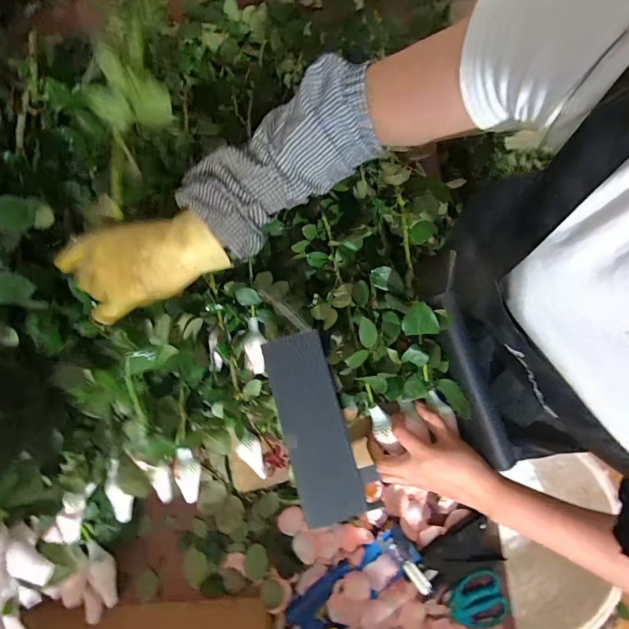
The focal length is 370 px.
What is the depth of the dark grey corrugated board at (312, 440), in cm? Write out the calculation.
Edge pixels: (295, 333), (347, 520)
Physical size ~ 22.7 cm
Apparent size = sqrt((347 - 295)**2 + (520 - 333)**2) = 194 px
Depth = focal length * physical size / apparent size = 370 * 22.7 / 194 = 43.3 cm
